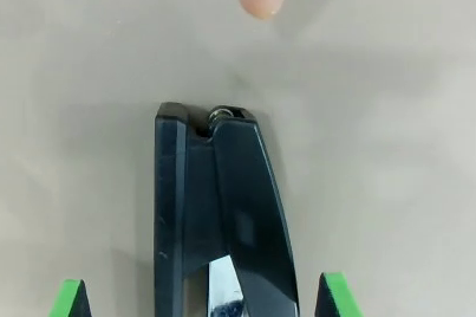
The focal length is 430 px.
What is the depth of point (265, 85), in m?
0.153
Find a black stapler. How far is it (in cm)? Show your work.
Position in the image: (217, 208)
Edges: (154, 253), (291, 251)
Size in pixels = √((291 − 154)² + (253 − 251)²) = 137 px
Physical size ≈ 4.6 cm
Distance = focal length × physical size / size in pixels = 430 × 4.6 / 137 = 14.4 cm
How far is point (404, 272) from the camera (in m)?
0.173
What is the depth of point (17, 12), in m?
0.149
